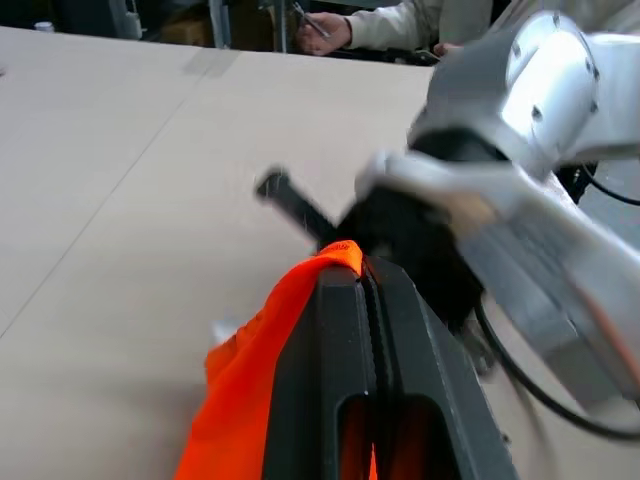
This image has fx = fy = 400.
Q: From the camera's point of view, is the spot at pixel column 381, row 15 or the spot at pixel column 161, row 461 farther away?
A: spot at pixel column 381, row 15
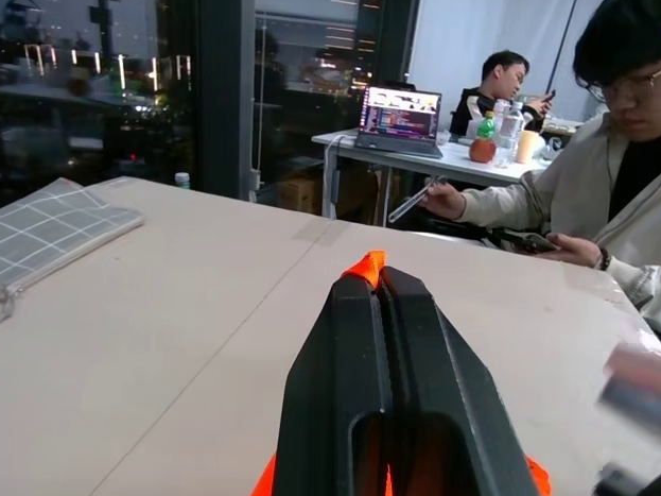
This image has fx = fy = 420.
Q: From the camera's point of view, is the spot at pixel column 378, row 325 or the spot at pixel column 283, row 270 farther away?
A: spot at pixel column 283, row 270
